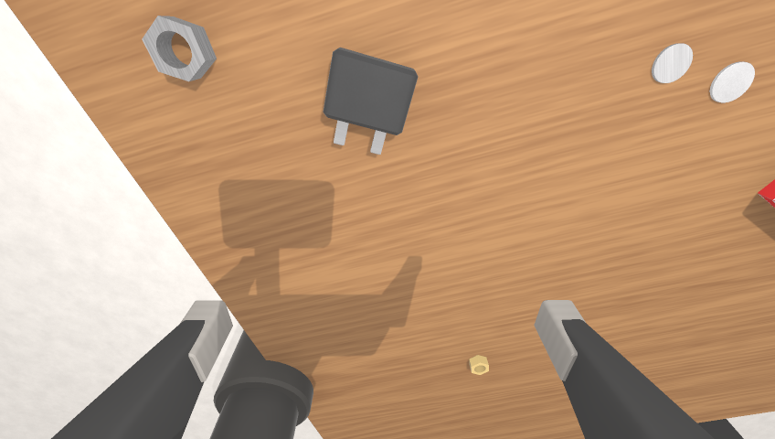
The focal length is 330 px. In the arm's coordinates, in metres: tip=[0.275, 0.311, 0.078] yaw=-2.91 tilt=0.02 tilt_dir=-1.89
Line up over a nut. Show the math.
Nut: at (166, 55)
Going straight down, the gripper lands at: (382, 172)
Offset right in the picture ≈ -0.111 m
Offset up in the picture ≈ 0.068 m
Picture right, in the arm's axes = (cos(yaw), sin(yaw)) = (cos(-2.91), sin(-2.91)) = (-0.973, -0.230)
Picture up, in the arm's axes = (-sin(yaw), cos(yaw)) = (0.230, -0.973)
Move = offset right × picture right + offset up × picture up = -0.111 × (-0.973, -0.230) + 0.068 × (0.230, -0.973) = (0.124, -0.041) m
Target = tip + move = (0.275, 0.311) + (0.124, -0.041) = (0.399, 0.270) m
Length of the move = √(0.124² + (-0.041)²) = 0.131 m
Lined up before moving (within 0.02 m)? 0.131 ≥ 0.02, so no
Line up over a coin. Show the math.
Coin: at (672, 63)
Going straight down, the gripper lands at: (382, 172)
Offset right in the picture ≈ 0.159 m
Offset up in the picture ≈ 0.065 m
Picture right, in the arm's axes = (cos(yaw), sin(yaw)) = (cos(-2.91), sin(-2.91)) = (-0.973, -0.230)
Picture up, in the arm's axes = (-sin(yaw), cos(yaw)) = (0.230, -0.973)
Move = offset right × picture right + offset up × picture up = 0.159 × (-0.973, -0.230) + 0.065 × (0.230, -0.973) = (-0.140, -0.100) m
Target = tip + move = (0.275, 0.311) + (-0.140, -0.100) = (0.135, 0.211) m
Length of the move = √((-0.140)² + (-0.100)²) = 0.172 m
Lined up before moving (within 0.02 m)? 0.172 ≥ 0.02, so no
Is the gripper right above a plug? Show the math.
Plug: at (368, 95)
Going straight down, the gripper lands at: (382, 172)
Offset right in the picture ≈ -0.007 m
Offset up in the picture ≈ 0.051 m
Picture right, in the arm's axes = (cos(yaw), sin(yaw)) = (cos(-2.91), sin(-2.91)) = (-0.973, -0.230)
Picture up, in the arm's axes = (-sin(yaw), cos(yaw)) = (0.230, -0.973)
Move = offset right × picture right + offset up × picture up = -0.007 × (-0.973, -0.230) + 0.051 × (0.230, -0.973) = (0.019, -0.048) m
Target = tip + move = (0.275, 0.311) + (0.019, -0.048) = (0.294, 0.263) m
Length of the move = √(0.019² + (-0.048)²) = 0.052 m
Lined up (within 0.02 m)? 0.052 ≥ 0.02, so no
